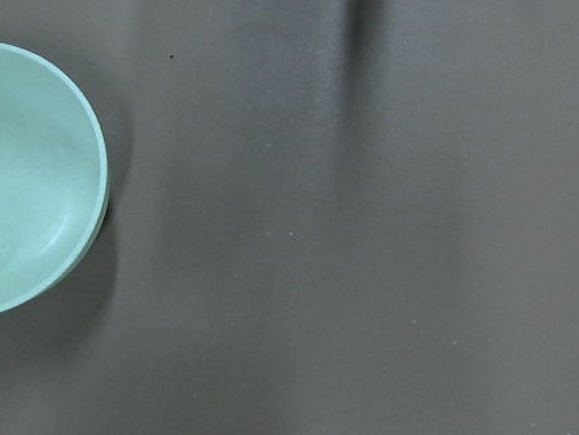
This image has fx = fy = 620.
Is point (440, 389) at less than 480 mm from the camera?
Yes
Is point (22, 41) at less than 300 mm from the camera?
No
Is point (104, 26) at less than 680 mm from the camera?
Yes
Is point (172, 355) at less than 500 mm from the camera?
Yes
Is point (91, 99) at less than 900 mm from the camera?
Yes
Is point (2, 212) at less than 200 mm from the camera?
No
